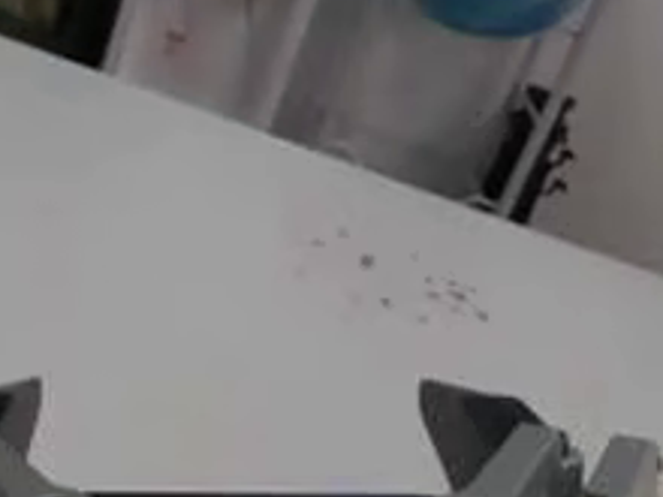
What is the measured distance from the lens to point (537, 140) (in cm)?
171.6

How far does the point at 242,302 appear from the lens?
477 millimetres

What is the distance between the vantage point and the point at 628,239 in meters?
2.164

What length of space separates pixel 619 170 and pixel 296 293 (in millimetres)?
1708

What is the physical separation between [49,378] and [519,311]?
310 mm

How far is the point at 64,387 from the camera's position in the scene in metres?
0.368

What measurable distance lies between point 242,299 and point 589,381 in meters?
0.194

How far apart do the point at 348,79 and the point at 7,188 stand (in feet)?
5.135

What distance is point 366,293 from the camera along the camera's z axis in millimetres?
536

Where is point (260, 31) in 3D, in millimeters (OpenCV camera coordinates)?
(-119, -357, 1602)

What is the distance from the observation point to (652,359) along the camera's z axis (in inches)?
23.82

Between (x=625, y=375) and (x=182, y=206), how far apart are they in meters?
0.259

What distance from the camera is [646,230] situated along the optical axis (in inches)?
84.95

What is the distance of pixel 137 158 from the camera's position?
1.886 feet

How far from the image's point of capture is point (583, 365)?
0.560 metres

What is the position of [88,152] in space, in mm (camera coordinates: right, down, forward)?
(-142, -56, 559)

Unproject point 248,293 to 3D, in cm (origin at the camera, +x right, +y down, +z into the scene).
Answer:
(-4.2, 2.1, 48.5)
